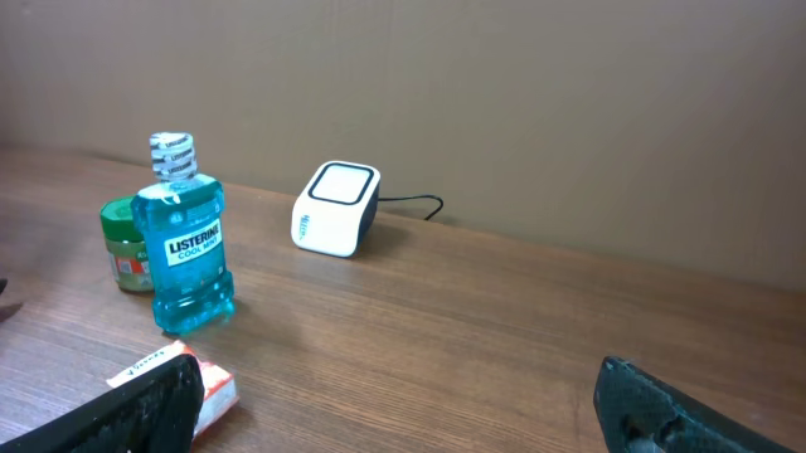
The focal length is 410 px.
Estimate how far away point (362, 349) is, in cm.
37.2
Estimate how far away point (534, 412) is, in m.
0.326
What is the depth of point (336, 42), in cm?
60.2
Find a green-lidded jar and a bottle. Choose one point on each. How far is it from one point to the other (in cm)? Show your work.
Green-lidded jar: pixel (124, 238), depth ≈ 38.4 cm
Bottle: pixel (178, 206), depth ≈ 32.4 cm
Gap in the image plane ≈ 8.9 cm
Depth gap = 38.4 − 32.4 = 6.0 cm
Total distance = √(gap in the image plane² + depth gap²) = √(8.9² + 6.0²) = 10.7 cm
